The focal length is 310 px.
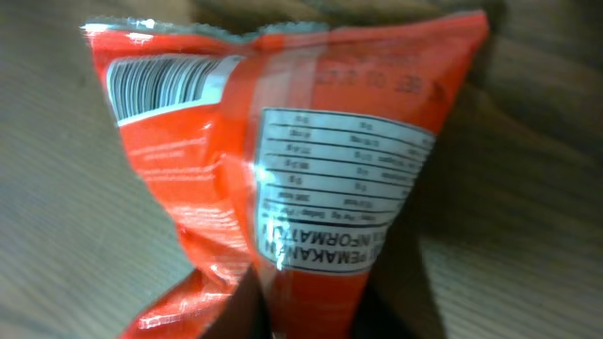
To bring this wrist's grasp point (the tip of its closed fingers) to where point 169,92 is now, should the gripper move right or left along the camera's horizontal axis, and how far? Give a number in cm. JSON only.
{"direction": "left", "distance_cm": 3.9}

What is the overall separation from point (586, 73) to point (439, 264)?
0.071m

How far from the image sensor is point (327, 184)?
0.223 ft

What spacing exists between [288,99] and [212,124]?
0.084 feet

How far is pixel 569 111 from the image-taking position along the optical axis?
0.088 m

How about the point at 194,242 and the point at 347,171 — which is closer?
the point at 347,171

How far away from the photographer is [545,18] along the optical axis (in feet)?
0.283

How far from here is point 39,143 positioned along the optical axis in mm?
159

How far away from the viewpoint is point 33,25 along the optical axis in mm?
148

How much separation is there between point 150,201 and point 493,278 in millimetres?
141

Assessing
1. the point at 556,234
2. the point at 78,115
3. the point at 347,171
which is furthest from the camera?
the point at 78,115

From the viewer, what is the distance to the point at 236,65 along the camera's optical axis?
0.088 meters

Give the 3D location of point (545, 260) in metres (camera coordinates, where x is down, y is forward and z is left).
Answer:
(0.029, 0.096, -0.078)

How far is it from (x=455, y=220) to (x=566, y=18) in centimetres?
6.6

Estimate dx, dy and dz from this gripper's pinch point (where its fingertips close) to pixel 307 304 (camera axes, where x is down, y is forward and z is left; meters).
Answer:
(-0.004, -0.025, -0.002)

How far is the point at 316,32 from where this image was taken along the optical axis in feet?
0.324

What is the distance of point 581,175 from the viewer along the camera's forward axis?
0.294 ft

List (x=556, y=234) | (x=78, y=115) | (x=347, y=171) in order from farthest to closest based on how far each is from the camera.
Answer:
1. (x=78, y=115)
2. (x=556, y=234)
3. (x=347, y=171)

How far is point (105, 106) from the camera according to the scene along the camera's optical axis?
0.463 ft

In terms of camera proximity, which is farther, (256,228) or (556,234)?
(556,234)

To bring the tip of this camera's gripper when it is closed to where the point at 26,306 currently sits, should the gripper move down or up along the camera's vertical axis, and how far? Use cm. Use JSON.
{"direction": "down", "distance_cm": 4.9}

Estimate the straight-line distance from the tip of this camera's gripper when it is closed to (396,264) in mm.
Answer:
39

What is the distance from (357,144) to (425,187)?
4.8 cm

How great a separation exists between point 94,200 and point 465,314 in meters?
0.171

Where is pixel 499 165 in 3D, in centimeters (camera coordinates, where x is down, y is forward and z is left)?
(-0.1, 9.6, -6.3)

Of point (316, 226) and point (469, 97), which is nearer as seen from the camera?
point (316, 226)

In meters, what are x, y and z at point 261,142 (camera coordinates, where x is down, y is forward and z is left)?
(-0.006, 0.073, 0.009)
